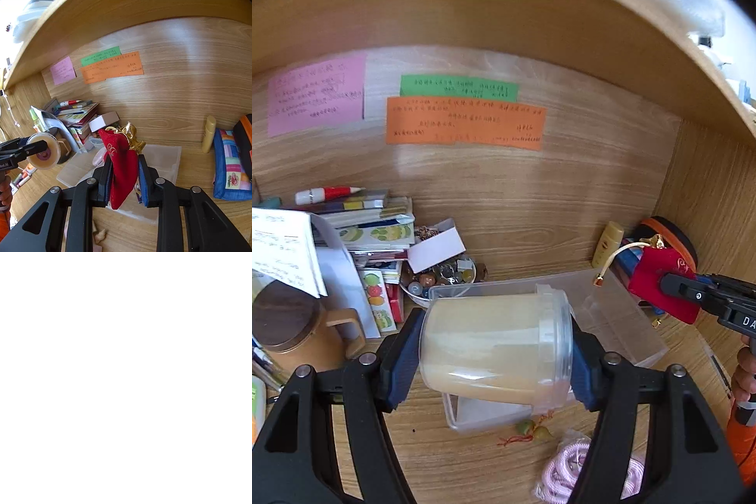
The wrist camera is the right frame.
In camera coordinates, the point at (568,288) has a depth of 34 centimeters.
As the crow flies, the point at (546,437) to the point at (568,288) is 21 centimeters.
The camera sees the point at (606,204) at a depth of 42 centimeters.
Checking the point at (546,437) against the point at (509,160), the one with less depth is the point at (546,437).
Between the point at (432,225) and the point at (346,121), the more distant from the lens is the point at (432,225).
